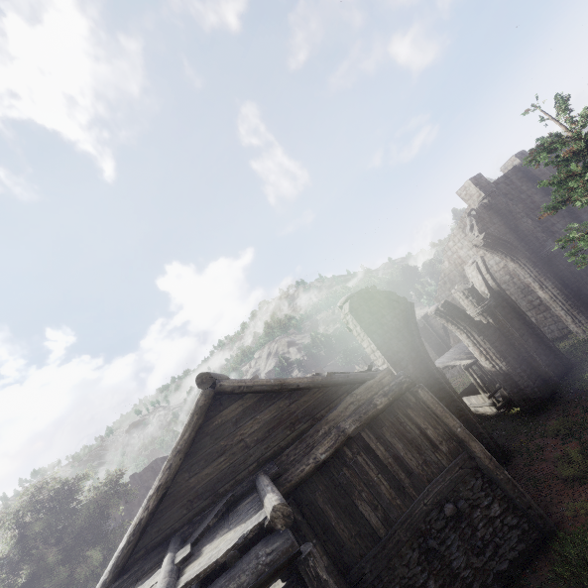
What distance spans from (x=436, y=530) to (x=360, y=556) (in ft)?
6.53

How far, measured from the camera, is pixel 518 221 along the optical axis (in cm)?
1985

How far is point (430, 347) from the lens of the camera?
31929mm

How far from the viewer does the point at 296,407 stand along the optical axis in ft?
27.9

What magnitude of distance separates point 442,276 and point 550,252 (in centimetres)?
835

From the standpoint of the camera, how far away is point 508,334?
15332 millimetres

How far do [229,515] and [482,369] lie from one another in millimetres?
18910

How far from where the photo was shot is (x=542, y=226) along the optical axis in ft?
68.2

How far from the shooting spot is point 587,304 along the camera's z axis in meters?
18.5

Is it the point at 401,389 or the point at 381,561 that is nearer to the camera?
the point at 381,561

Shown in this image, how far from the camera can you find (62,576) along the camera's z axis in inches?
638

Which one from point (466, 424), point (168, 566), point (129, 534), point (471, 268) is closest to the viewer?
point (168, 566)

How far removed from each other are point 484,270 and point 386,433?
12.8 m

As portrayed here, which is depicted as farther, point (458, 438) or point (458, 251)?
point (458, 251)

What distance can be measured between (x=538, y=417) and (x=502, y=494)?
7233mm

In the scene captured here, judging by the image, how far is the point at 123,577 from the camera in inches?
263

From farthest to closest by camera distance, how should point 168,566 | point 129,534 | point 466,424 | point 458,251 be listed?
point 458,251 > point 466,424 > point 129,534 > point 168,566

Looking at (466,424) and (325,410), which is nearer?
(325,410)

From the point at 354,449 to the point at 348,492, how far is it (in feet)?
3.22

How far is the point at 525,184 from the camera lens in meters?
22.1

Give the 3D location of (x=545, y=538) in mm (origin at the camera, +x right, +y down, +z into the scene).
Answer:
(6166, 6022, 7661)

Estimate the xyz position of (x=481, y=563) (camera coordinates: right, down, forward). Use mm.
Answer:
(4422, 6388, 7356)

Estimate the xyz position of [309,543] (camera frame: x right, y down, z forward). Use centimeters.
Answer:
(29, 455, 563)
